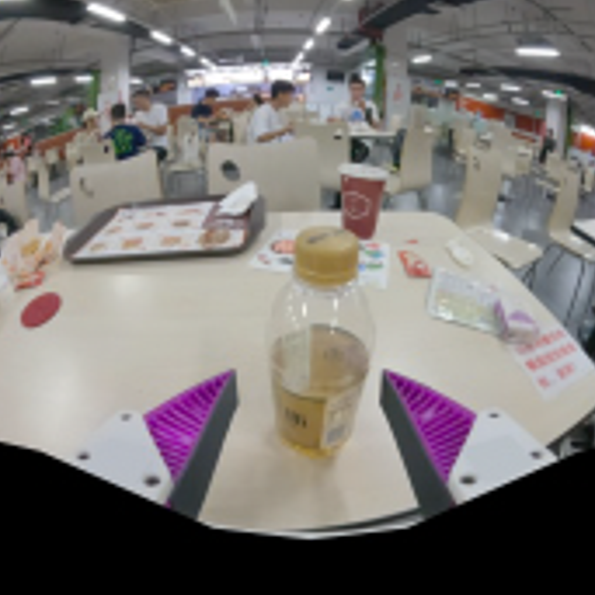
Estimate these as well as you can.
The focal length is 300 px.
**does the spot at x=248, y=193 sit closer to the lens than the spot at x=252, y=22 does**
Yes.

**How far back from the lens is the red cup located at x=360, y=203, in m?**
0.496 m.

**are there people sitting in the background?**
yes, several people are sitting at tables further back.

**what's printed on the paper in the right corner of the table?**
it has rows of red characters on a white background.

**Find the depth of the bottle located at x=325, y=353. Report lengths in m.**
0.138 m.

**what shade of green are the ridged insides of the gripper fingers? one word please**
purple

